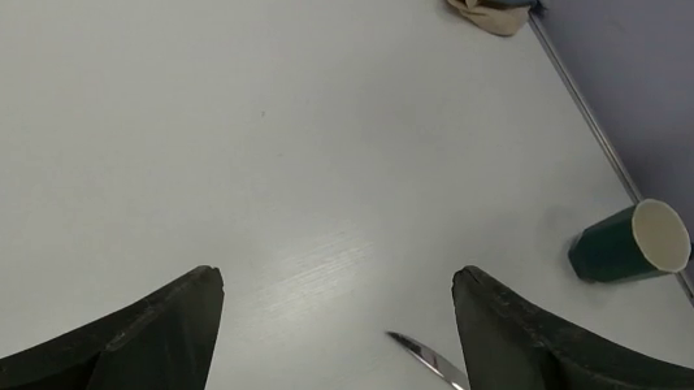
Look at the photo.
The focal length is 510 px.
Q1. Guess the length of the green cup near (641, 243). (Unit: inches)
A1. 5.0 inches.

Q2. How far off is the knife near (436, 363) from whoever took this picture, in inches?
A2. 20.5 inches.

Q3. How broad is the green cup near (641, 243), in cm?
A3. 7.3 centimeters.

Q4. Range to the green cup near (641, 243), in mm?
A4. 533 millimeters.

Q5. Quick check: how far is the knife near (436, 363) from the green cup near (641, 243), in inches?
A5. 9.9 inches.

